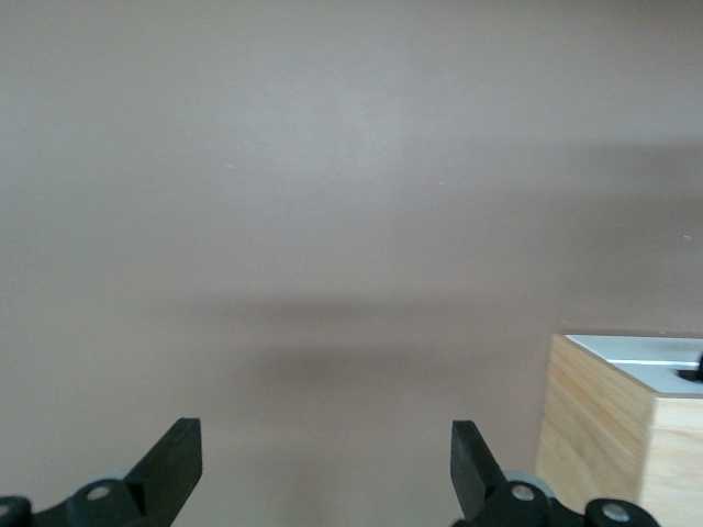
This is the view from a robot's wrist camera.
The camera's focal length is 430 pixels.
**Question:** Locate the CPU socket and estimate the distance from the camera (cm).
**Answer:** not in the image

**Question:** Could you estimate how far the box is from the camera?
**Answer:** 47.0 centimeters

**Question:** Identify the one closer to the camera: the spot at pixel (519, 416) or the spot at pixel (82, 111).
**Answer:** the spot at pixel (82, 111)

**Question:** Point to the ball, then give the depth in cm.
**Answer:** not visible

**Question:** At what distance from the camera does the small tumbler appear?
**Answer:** no small tumbler in view

